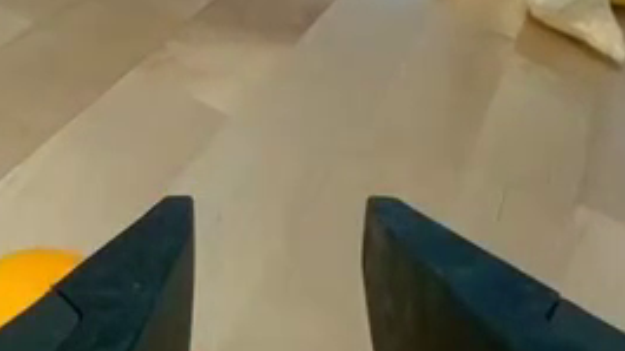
Estimate how far point (222, 196) lies from point (92, 135) in the physical scene.
A) 5.4 cm B) 3.7 cm
A
Estimate how far point (302, 76) lies from point (517, 83) in the physical scene.
A) 11.7 cm B) 33.5 cm C) 19.8 cm
A
Estimate how far point (248, 24) lies from point (12, 118) in the physical scene.
A) 21.2 cm B) 8.4 cm C) 13.4 cm D) 5.3 cm
C
Estimate the distance from the camera to point (12, 118).
A) 59.4 cm B) 27.1 cm
B
